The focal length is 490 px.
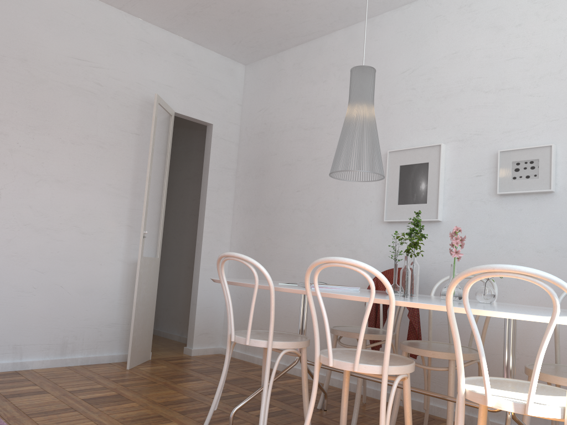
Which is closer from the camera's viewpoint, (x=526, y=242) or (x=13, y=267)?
(x=526, y=242)

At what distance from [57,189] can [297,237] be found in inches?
76.3

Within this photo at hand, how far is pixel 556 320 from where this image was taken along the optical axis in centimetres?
140

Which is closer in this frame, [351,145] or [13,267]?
[351,145]

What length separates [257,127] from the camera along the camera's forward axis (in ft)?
15.7

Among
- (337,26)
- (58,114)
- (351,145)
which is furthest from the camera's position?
(337,26)

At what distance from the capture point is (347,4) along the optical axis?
375 centimetres

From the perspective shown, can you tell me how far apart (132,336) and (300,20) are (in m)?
2.88

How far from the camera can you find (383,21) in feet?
12.6

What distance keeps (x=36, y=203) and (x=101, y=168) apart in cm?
58

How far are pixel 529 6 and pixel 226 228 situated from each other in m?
3.09

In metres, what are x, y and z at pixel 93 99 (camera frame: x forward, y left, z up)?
(3.93, 1.52, 0.98)

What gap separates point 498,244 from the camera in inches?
118

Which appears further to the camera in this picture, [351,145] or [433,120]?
[433,120]

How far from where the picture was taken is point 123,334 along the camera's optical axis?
4073mm

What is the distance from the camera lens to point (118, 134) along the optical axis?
4.08 metres

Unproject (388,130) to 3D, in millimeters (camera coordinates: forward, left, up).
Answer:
(3681, -787, 677)

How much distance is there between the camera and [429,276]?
330 cm

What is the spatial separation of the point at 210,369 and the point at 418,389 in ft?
7.16

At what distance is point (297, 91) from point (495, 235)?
2.24 metres

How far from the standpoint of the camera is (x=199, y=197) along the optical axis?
5.36 meters

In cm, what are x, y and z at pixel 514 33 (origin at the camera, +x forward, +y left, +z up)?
(309, -145, 118)

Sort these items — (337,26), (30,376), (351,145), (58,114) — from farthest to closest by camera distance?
(337,26), (58,114), (30,376), (351,145)
